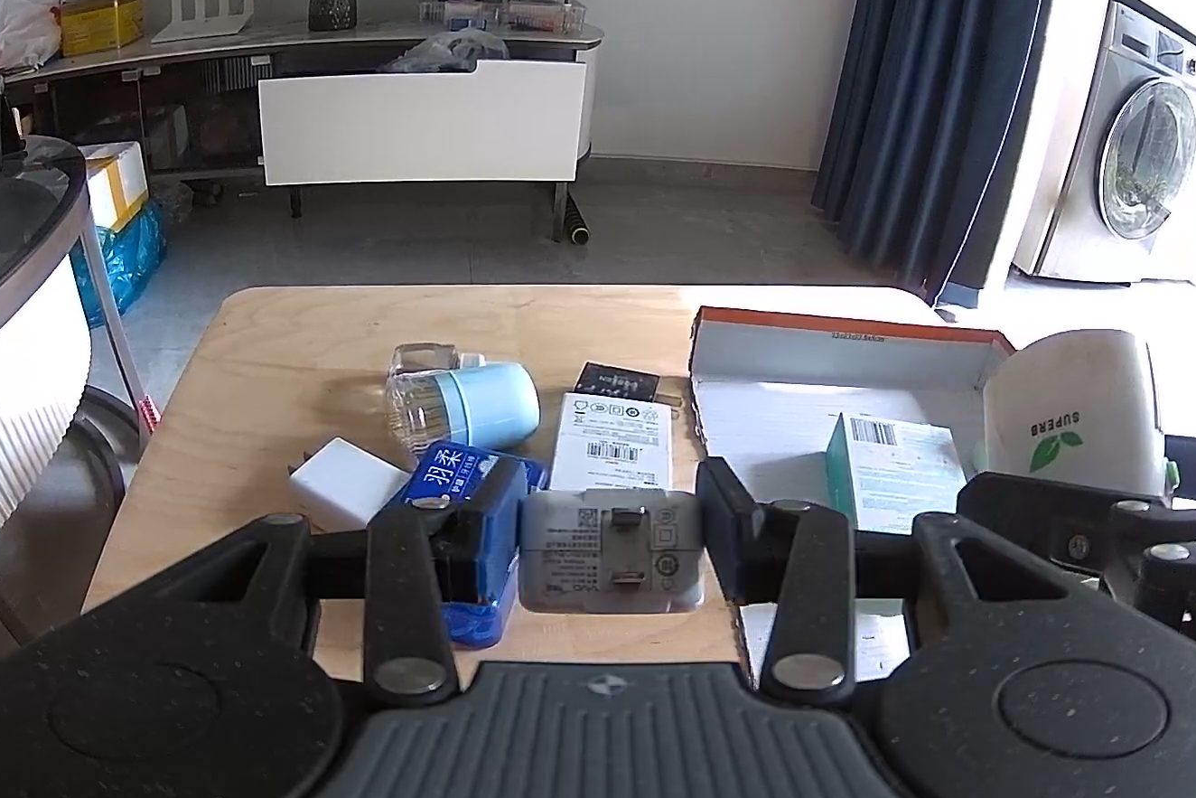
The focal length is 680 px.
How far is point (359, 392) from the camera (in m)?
0.385
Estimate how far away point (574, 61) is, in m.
1.258
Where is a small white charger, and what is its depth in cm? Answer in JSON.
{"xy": [341, 487], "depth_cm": 28.6}
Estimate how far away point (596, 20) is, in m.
1.514
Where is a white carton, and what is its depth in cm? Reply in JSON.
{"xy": [607, 443], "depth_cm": 33.2}
